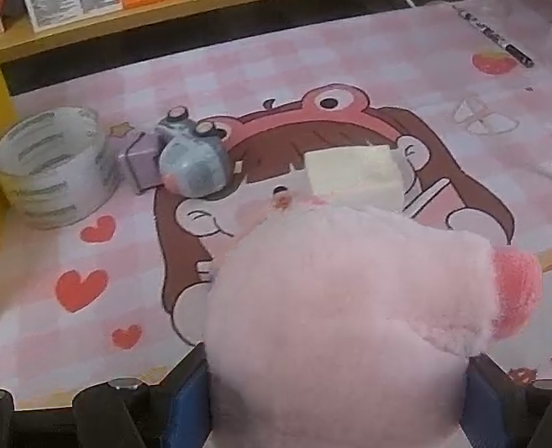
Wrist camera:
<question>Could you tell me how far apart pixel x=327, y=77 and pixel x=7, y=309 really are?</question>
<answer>about 298 millimeters</answer>
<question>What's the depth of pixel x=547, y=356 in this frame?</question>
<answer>about 284 millimeters</answer>
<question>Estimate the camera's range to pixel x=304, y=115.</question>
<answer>about 455 millimeters</answer>
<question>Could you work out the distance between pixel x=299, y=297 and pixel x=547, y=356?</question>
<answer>about 218 millimeters</answer>
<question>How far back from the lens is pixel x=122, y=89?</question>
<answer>about 518 millimeters</answer>
